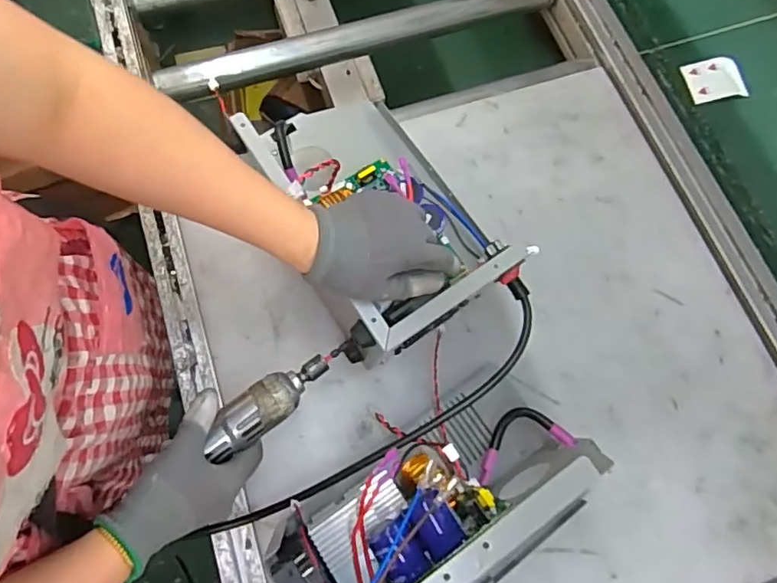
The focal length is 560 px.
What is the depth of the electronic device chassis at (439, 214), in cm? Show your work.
Opposite edges: (299, 113), (421, 339)
Actual size ≈ 25.2 cm
Size in pixels = √((421 - 299)² + (339 - 113)²) = 257 px
Distance = focal length × actual size / size in pixels = 560 × 25.2 / 257 = 54.9 cm
